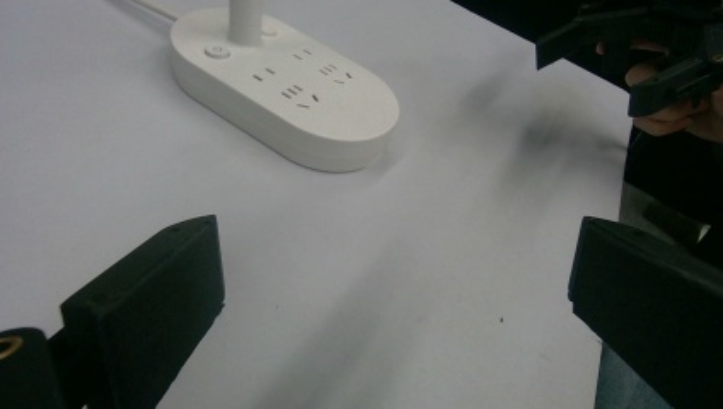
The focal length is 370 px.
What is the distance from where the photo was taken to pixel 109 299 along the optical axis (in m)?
0.06

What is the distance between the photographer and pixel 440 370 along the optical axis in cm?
18.9

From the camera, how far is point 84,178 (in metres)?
0.20

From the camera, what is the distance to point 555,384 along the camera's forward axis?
20.1 cm

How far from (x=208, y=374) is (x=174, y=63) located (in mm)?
207

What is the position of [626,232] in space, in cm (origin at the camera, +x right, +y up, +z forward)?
(5.7, -0.6, 7.9)

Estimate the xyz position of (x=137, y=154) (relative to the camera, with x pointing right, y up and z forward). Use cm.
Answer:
(-13.6, 3.1, 22.2)

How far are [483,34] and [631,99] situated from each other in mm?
298

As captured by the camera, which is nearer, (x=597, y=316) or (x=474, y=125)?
(x=597, y=316)

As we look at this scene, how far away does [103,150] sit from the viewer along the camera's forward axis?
0.22 m

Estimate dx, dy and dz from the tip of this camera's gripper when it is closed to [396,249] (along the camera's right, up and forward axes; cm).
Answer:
(1.2, -2.0, 11.6)

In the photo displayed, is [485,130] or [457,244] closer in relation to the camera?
[457,244]

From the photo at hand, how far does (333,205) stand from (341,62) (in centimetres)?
12.4

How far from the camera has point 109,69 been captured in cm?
26.1

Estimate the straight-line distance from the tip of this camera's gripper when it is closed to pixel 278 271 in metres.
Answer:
0.11

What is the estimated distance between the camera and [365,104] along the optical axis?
26.2 centimetres

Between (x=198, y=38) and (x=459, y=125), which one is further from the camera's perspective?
(x=459, y=125)

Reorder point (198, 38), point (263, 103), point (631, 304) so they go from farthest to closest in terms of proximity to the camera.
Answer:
point (198, 38) → point (263, 103) → point (631, 304)

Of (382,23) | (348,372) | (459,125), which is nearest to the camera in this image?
(348,372)

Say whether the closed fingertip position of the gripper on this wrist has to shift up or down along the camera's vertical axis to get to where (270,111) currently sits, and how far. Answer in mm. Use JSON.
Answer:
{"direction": "up", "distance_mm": 66}

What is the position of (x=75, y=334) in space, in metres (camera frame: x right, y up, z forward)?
(-0.043, -0.020, 0.056)

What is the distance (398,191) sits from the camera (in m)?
0.26

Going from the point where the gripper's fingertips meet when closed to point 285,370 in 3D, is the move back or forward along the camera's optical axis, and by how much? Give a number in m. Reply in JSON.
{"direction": "forward", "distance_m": 0.056}

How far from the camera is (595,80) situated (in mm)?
483

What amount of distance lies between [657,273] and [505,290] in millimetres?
172

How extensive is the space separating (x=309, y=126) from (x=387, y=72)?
0.532 feet

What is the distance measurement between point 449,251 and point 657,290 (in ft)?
0.56
